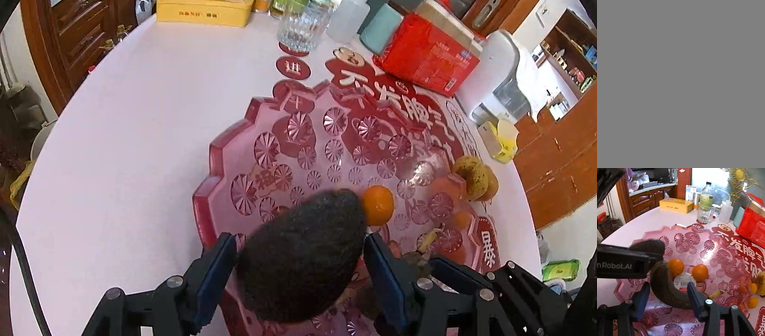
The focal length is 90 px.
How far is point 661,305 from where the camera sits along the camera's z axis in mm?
153

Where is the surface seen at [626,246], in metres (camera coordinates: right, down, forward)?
(-0.187, -0.025, 0.281)

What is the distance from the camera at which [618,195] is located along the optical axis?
77.0 cm

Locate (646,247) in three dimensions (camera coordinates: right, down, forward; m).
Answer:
(-0.052, -0.007, 0.132)

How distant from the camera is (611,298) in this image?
0.16m

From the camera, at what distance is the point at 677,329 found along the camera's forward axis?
10.9cm

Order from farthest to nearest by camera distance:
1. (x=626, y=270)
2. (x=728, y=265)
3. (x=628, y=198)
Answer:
(x=628, y=198)
(x=728, y=265)
(x=626, y=270)

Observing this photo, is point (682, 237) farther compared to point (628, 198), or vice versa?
point (628, 198)

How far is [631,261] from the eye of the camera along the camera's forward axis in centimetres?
6.3

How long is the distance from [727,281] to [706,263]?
76 millimetres

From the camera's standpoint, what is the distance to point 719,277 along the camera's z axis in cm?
20.8

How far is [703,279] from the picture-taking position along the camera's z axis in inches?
7.74

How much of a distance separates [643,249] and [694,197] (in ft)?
1.67

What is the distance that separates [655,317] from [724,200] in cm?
67.2

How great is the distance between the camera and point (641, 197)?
1124 millimetres

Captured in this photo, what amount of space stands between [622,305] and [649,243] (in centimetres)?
9.9

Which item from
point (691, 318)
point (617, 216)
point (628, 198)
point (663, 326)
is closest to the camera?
point (663, 326)

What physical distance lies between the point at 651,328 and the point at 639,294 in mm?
71

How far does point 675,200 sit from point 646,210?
1.06 metres

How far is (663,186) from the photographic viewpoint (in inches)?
55.68

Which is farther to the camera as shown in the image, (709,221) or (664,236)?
(709,221)

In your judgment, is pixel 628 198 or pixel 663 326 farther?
pixel 628 198

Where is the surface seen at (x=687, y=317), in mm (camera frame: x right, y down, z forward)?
(16, 121, 140)
